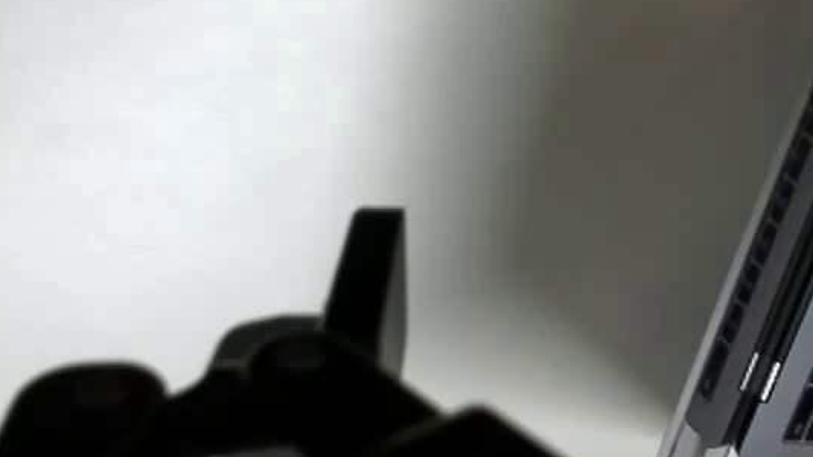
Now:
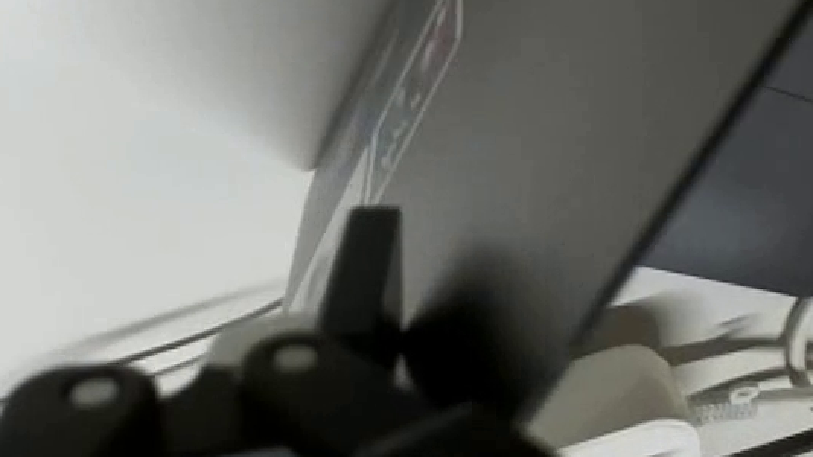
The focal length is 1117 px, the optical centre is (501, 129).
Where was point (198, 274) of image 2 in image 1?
out of view
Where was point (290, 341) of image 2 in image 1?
on the gripper
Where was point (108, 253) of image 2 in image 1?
out of view
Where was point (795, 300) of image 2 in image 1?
out of view
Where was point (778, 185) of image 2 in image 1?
out of view
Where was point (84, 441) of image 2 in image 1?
on the gripper
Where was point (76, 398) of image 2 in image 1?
on the gripper
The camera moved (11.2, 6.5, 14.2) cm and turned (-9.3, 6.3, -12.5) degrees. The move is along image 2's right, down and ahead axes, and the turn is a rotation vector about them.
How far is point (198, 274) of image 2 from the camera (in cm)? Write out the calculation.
Match in image 1: out of view, so can't triangulate
Depth ~ 38.6 cm
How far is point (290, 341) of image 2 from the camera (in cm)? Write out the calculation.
Match in image 1: it moves with the camera, so can't triangulate
Depth ~ 11.6 cm
